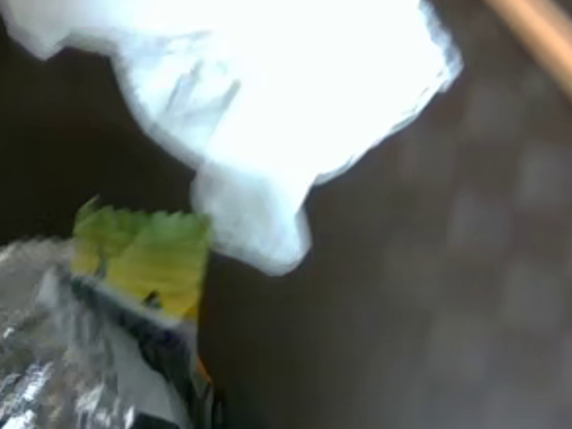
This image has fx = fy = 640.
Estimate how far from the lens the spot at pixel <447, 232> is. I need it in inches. 5.5 in.
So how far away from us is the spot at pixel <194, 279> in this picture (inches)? 3.8 in.
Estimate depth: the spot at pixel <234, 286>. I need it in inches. 5.2 in.
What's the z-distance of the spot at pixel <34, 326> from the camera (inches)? 3.9 in.
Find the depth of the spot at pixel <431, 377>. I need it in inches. 5.2 in.
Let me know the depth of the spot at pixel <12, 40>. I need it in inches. 5.4 in.
